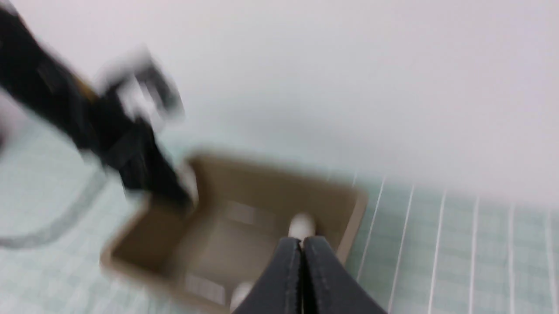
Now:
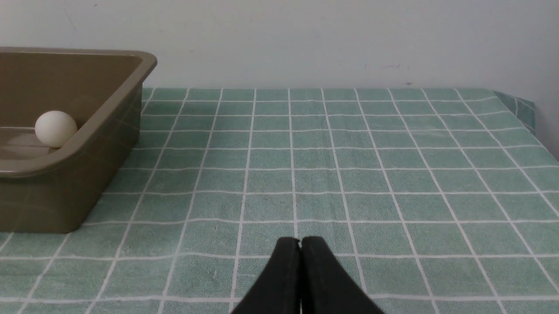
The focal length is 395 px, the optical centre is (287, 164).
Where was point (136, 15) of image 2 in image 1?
[351, 125]
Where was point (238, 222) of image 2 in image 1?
out of view
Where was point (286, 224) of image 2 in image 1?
out of view
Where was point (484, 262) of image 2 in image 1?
out of view
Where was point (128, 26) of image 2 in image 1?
[342, 131]
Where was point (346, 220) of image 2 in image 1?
out of view
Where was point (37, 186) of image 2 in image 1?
out of view
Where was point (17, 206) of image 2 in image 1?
out of view
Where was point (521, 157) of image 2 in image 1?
out of view
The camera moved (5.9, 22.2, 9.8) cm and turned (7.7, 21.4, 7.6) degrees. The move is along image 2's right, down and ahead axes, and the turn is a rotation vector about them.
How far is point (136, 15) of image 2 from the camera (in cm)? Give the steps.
Same point in image 1: (351, 125)
Lens distortion: small
Without the rotation = (351, 125) rotated by (-7.7, -21.4, -7.6) degrees = (200, 180)
Shift in y = 180 - 15 = 165 px
Pixels from centre = 180 - 164 = 16 px
Depth = (focal length * move down - pixels from centre * move ahead) / shift = (395 * 22.2 - 16 * 9.8) / 165 = (8769 - 156.8) / 165 = 8612.2 / 165 = 52.2 cm
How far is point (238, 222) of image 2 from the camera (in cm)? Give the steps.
Same point in image 1: out of view, so can't triangulate
Depth by eye: about 34.7 cm
